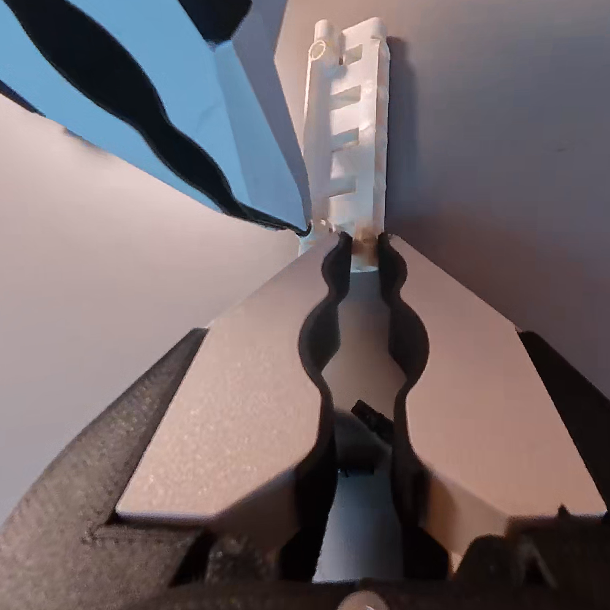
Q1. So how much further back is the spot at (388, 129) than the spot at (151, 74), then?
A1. Around 62 mm, I think.

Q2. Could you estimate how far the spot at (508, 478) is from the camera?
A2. I'd estimate 67 mm.

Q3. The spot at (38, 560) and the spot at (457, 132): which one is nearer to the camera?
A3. The spot at (38, 560) is closest.

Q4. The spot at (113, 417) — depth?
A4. 83 mm, roughly.

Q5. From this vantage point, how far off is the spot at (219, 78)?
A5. I'd estimate 96 mm.

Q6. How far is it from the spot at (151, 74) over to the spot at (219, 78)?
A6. 15 mm or so.

